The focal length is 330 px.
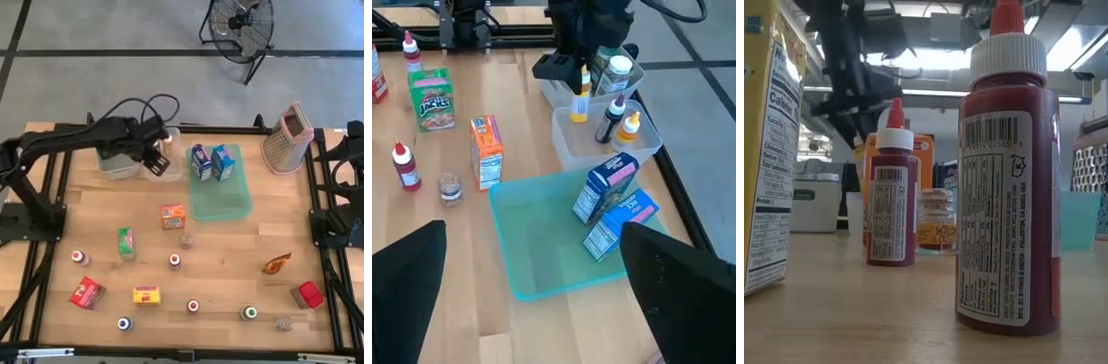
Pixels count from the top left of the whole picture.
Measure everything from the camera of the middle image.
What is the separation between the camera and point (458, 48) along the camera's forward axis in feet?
2.517

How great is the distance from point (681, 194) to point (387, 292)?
0.643m

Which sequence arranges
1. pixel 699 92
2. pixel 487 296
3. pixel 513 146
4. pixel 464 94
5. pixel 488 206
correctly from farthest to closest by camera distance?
pixel 699 92, pixel 464 94, pixel 513 146, pixel 488 206, pixel 487 296

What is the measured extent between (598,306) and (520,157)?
304 millimetres

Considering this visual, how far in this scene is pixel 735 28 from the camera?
8.897 feet

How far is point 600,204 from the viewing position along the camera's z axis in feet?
1.803

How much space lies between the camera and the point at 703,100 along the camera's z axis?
2173 mm

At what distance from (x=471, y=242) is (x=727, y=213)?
152.2 cm

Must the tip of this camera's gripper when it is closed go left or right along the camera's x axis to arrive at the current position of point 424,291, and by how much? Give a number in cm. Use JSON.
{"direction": "left", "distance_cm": 2.8}

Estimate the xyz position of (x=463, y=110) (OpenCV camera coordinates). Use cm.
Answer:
(-19.5, -15.4, 68.7)

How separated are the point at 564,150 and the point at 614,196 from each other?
12.2cm

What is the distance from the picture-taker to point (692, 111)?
2.094 metres

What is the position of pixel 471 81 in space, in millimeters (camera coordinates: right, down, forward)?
(-191, -233, 739)

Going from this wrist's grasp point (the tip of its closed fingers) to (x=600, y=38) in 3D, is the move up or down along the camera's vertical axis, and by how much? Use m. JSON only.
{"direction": "up", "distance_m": 0.223}

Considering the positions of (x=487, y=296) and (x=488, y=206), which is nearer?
(x=487, y=296)

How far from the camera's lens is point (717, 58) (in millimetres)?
2461

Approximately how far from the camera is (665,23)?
2.623 metres

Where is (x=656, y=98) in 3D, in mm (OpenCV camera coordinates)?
(614, -509, 2105)

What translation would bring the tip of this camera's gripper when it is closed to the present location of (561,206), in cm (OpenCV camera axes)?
(1.7, 2.7, 49.4)

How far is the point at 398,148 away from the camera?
483 mm

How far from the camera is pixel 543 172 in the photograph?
637 millimetres

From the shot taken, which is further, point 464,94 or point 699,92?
point 699,92

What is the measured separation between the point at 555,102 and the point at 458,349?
1.637ft

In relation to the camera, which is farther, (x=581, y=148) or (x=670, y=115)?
(x=670, y=115)

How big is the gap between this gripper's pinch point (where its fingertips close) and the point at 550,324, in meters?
0.429

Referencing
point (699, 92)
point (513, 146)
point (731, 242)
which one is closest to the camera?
point (513, 146)

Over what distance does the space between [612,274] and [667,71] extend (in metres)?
2.051
